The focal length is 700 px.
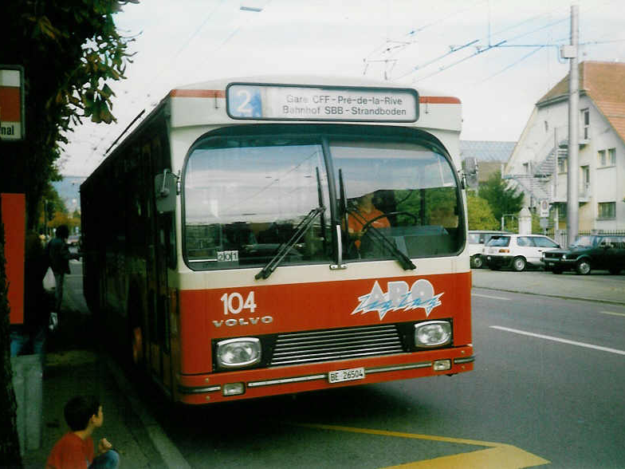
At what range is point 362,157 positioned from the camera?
544cm

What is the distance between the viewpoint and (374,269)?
5.37m

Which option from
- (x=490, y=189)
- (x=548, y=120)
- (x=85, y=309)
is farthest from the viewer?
(x=490, y=189)

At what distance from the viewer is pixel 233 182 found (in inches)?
202

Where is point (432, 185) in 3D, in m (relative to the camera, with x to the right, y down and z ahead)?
(0.98, -0.40, 5.71)

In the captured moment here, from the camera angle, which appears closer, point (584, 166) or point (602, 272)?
point (602, 272)

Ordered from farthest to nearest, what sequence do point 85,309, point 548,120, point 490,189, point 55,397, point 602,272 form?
1. point 490,189
2. point 548,120
3. point 602,272
4. point 85,309
5. point 55,397

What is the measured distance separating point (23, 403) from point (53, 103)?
3154 millimetres

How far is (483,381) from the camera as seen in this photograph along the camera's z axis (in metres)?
7.44

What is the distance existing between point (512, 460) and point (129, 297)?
4472 millimetres

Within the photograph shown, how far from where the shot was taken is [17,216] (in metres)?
5.31

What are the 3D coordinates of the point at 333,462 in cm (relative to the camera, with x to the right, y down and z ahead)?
(15, 164, 502)

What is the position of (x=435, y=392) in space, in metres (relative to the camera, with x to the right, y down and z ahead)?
(1.24, 1.59, 7.02)

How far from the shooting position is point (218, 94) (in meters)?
5.13

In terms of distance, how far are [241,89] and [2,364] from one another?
2.51 metres

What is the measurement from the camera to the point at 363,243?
5.39 m

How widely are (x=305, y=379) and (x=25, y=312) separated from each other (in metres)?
3.69

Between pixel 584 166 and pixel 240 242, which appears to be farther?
pixel 584 166

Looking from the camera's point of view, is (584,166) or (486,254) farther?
(584,166)

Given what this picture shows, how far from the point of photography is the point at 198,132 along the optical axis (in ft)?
16.7

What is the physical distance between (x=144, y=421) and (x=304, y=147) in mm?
2787

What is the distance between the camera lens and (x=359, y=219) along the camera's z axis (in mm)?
5345

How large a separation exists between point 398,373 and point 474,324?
6887 millimetres
